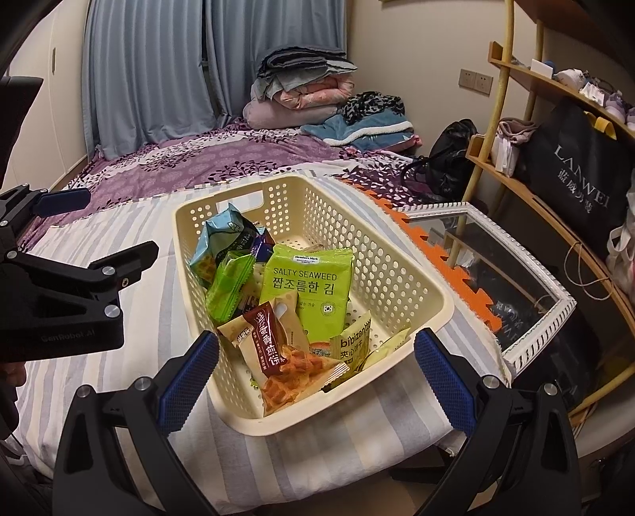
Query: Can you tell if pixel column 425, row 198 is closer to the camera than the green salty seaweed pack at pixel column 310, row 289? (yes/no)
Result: No.
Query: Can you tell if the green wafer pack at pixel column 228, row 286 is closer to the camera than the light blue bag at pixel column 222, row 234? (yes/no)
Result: Yes.
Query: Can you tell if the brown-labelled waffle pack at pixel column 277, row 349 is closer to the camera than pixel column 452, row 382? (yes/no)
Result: No.
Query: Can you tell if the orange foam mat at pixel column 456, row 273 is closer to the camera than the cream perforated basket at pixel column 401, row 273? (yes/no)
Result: No.
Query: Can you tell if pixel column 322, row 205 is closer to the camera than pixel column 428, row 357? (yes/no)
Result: No.
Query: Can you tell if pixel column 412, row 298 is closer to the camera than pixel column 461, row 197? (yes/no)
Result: Yes.
